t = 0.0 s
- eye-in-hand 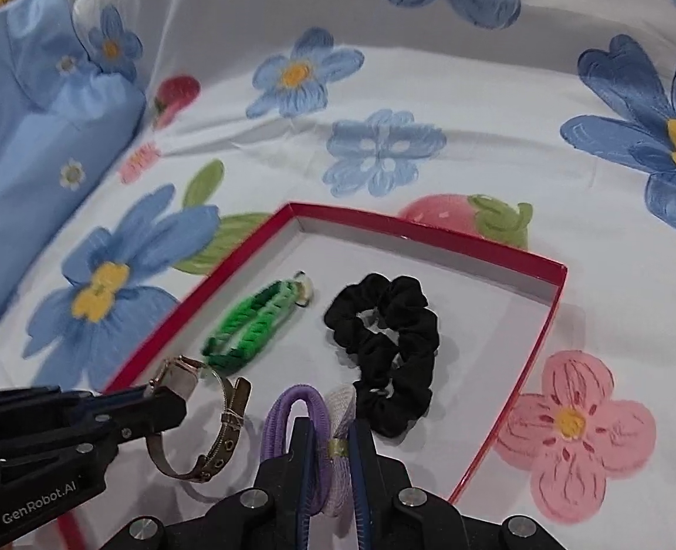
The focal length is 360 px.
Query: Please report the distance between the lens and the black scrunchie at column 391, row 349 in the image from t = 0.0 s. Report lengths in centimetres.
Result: 16.8
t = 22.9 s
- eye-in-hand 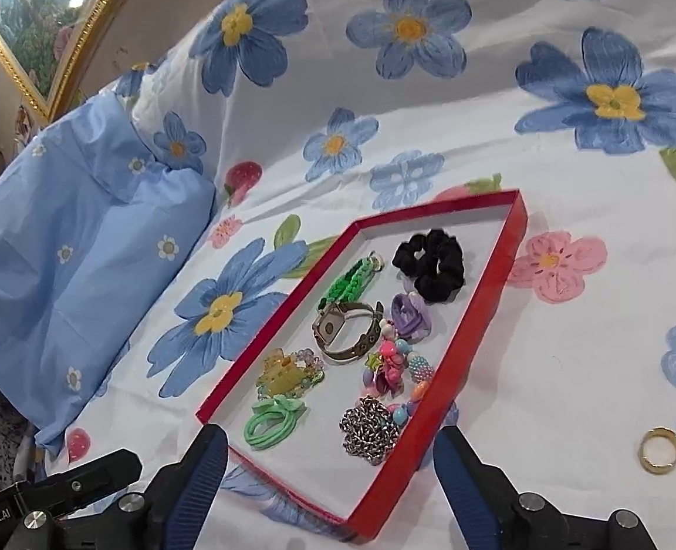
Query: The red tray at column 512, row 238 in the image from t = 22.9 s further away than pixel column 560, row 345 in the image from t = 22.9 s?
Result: Yep.
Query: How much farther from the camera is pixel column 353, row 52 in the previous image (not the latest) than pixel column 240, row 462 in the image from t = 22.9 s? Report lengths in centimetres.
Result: 9.9
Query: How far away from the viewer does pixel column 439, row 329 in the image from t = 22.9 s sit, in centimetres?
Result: 24.9
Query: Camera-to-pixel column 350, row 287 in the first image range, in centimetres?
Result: 20.6
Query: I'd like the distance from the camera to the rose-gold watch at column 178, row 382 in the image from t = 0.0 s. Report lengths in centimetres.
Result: 16.8
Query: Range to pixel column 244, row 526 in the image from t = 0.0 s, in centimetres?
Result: 6.0
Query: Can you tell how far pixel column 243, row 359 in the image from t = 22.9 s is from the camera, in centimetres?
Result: 33.4
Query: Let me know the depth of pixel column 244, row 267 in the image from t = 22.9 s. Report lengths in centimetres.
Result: 52.9
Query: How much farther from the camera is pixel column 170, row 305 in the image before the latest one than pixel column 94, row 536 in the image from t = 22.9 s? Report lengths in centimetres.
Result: 21.3
